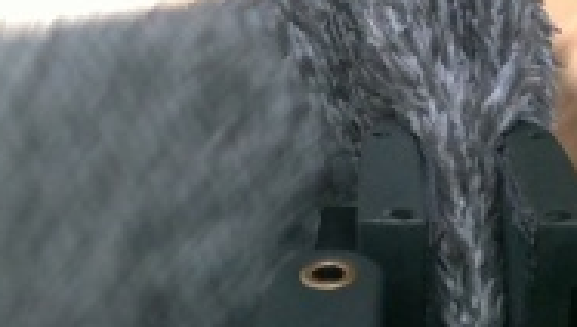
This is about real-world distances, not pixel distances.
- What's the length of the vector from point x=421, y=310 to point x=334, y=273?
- Looks like 1.4 centimeters.
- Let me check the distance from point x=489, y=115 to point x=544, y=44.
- Roughly 2.3 centimeters.
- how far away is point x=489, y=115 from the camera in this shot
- About 10.6 centimeters from the camera.
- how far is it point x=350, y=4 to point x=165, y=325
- Around 7.5 centimeters.
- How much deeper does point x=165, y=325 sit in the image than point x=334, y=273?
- Roughly 5.3 centimeters farther from the camera.
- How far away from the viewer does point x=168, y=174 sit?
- Point x=168, y=174 sits about 15.3 centimeters away.
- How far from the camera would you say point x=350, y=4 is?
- Somewhere near 14.3 centimeters.
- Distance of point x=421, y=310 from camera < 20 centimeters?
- Yes.
